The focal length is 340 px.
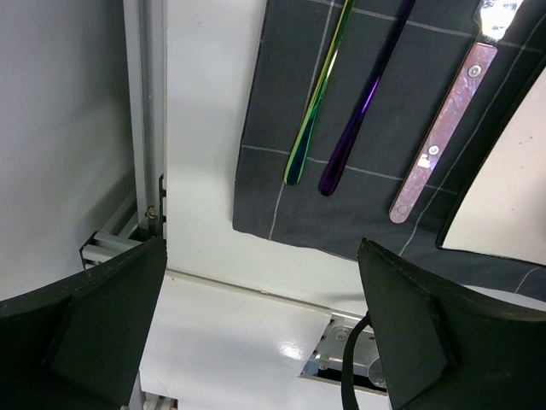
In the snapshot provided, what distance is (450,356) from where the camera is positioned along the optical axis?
0.241ft

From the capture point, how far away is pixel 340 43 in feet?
0.572

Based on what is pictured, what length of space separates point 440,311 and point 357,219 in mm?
164

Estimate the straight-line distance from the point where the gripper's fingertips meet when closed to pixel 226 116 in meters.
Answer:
0.100

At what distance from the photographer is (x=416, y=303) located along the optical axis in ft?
0.296

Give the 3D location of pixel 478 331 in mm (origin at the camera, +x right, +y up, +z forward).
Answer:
(39, -24, 63)

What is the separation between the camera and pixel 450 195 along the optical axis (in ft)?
0.716

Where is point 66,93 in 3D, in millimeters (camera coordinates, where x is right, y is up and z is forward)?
(-168, 89, 264)

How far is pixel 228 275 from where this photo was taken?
0.301 meters

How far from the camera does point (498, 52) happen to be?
0.167 metres

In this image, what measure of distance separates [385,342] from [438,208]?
0.140m

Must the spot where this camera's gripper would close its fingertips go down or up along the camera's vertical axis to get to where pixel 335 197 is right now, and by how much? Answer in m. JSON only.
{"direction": "up", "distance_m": 0.024}

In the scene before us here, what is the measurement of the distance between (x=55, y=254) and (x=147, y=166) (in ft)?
0.415

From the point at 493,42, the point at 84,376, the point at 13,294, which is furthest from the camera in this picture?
the point at 13,294

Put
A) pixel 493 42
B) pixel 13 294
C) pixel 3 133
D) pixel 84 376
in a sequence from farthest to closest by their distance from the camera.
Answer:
1. pixel 13 294
2. pixel 3 133
3. pixel 493 42
4. pixel 84 376

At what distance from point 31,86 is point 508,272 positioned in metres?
0.371

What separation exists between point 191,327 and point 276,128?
0.247 meters

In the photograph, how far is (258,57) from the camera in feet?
0.604

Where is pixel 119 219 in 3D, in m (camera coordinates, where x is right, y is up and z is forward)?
(-0.163, -0.014, 0.346)

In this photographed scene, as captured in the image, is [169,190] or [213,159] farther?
[169,190]

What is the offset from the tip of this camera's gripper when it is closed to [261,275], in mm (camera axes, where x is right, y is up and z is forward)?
(-6, -43, 145)

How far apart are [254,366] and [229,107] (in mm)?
307

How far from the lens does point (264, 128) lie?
0.682 ft

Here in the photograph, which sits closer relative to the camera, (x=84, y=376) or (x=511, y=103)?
(x=84, y=376)

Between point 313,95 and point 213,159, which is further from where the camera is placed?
point 213,159

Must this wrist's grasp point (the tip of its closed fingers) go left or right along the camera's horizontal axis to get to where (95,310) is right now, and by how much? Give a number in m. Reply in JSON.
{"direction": "left", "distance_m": 0.043}

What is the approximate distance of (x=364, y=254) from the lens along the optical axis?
0.143 metres
